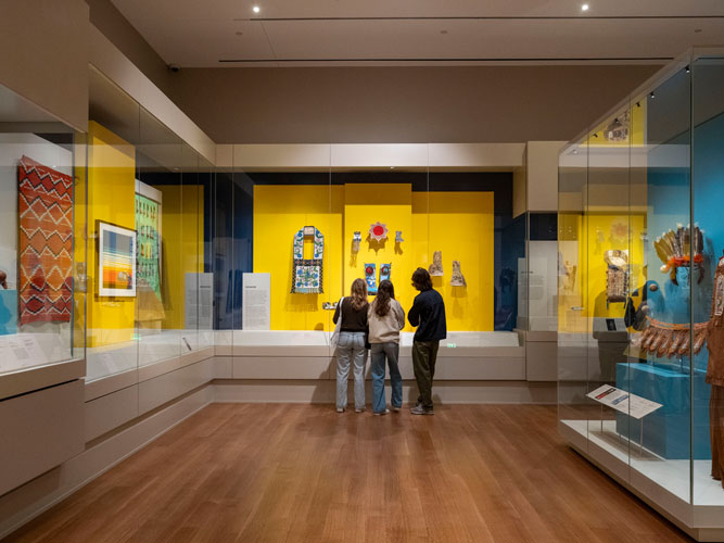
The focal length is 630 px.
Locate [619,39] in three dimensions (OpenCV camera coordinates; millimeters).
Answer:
(3242, -2923, 7993)

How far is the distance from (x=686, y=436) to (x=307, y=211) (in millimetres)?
5526

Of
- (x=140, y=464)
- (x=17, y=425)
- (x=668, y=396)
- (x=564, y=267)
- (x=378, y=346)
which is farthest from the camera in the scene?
(x=378, y=346)

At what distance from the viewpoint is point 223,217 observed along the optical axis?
793 centimetres

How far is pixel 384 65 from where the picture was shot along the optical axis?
29.0 feet

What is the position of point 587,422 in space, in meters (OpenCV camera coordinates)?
(1.81, 1.21, 5.07)

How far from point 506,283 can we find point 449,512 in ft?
15.3

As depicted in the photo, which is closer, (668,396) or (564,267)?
(668,396)

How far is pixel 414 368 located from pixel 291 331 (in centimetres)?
171

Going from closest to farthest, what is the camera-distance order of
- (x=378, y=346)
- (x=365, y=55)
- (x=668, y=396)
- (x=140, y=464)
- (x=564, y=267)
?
(x=668, y=396)
(x=140, y=464)
(x=564, y=267)
(x=378, y=346)
(x=365, y=55)

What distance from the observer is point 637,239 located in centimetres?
424

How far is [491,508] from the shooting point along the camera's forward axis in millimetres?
3915

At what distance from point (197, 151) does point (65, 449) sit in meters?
4.19

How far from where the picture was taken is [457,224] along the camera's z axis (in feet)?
26.7

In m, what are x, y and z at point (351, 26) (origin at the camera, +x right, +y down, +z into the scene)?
(-0.13, -2.91, 7.46)

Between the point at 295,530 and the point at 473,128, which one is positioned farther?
the point at 473,128

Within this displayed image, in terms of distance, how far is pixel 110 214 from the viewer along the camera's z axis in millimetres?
4873

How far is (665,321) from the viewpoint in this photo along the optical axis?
385 centimetres

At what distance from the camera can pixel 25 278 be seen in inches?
136

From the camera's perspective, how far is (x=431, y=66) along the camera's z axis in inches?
352

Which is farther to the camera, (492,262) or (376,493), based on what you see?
(492,262)

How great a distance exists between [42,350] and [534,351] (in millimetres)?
5897

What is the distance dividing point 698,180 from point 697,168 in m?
0.07
